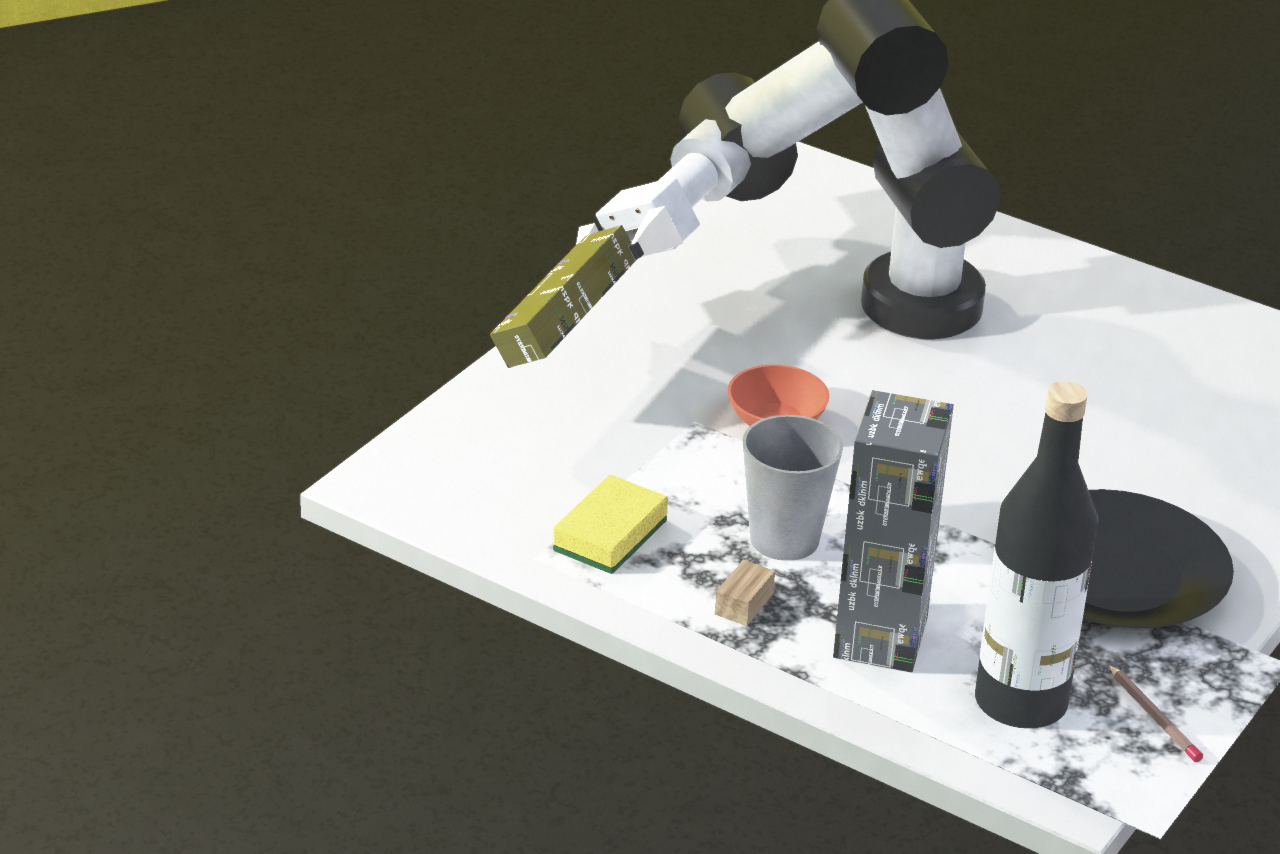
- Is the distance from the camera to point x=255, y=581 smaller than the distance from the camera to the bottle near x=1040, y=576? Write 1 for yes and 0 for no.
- 0
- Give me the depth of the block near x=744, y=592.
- About 2.40 metres.
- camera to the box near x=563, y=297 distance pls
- About 2.59 metres.
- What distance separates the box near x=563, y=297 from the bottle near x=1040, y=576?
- About 0.57 metres.
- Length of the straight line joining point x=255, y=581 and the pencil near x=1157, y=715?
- About 1.78 metres.
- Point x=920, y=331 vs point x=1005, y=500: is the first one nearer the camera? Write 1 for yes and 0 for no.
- 0
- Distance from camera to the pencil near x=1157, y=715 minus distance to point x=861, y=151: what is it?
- About -2.53 metres.
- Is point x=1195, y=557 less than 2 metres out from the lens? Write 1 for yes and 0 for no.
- 0
